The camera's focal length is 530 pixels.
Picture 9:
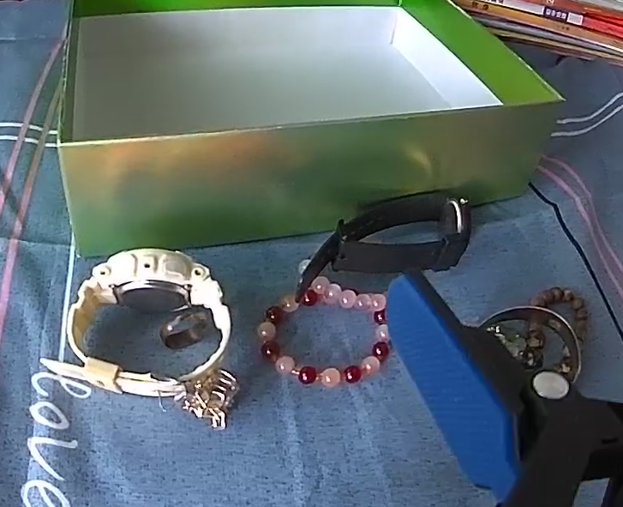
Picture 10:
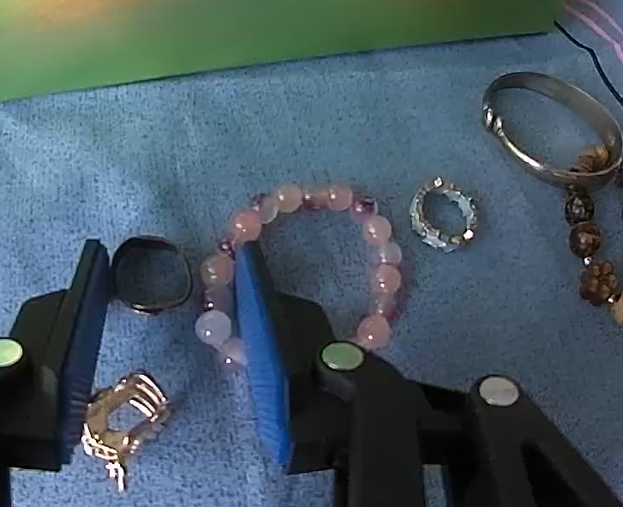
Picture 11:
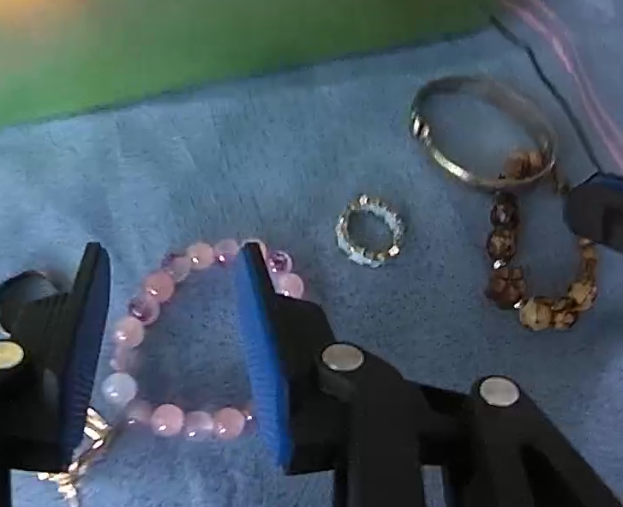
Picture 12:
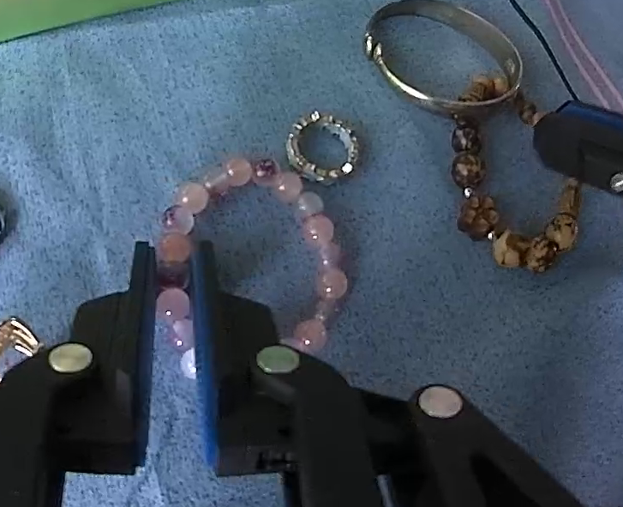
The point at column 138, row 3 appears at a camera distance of 15 cm.
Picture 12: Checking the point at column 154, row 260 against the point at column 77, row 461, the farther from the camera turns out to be the point at column 154, row 260.
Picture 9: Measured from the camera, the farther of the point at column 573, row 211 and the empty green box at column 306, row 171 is the point at column 573, row 211.
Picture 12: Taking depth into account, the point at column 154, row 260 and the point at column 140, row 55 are 8 cm apart.
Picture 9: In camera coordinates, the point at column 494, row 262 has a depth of 29 cm.
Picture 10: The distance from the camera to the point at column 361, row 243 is 15 cm.
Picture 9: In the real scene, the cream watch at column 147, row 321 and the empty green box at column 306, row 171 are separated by 10 cm, point to point.
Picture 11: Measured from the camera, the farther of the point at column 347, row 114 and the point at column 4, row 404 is the point at column 347, row 114.
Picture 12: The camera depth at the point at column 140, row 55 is 15 cm.
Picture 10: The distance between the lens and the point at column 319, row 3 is 16 cm.
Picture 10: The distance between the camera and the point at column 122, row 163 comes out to 14 cm.
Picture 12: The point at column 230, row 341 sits 9 cm from the camera.
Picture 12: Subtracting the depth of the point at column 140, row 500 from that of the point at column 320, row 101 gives 5 cm.
